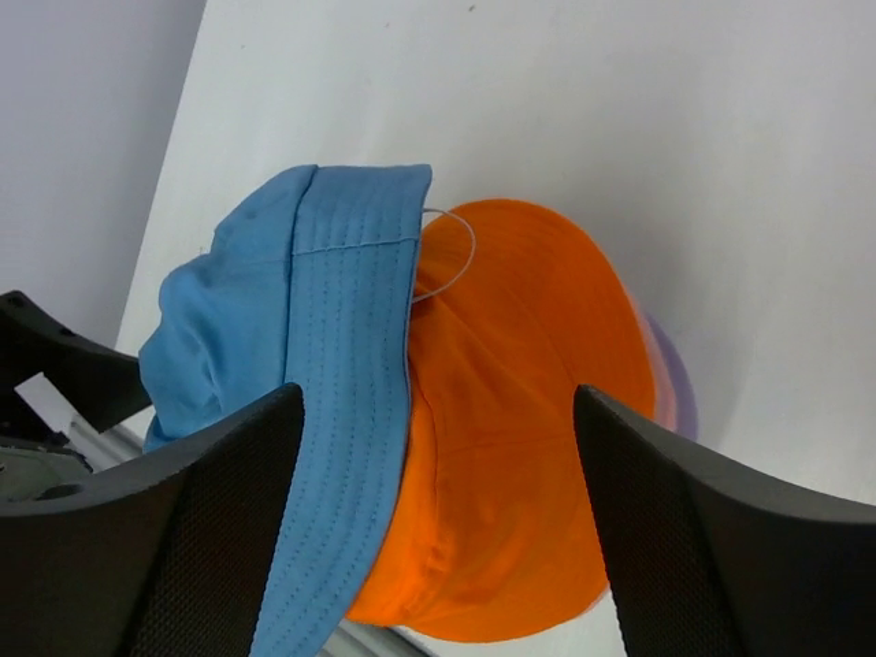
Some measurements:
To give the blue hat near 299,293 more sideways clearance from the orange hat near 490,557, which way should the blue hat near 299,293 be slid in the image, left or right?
Left
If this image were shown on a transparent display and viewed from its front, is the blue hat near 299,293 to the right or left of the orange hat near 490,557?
Left
